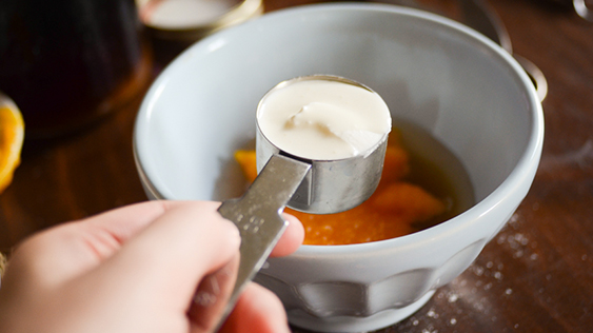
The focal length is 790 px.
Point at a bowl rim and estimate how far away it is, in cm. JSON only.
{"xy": [427, 233], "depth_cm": 27.1}
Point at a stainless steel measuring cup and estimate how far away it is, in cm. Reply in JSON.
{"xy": [295, 191], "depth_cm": 28.5}
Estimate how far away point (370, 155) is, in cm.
31.2
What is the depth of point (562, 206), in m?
0.365
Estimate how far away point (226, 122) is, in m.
0.370
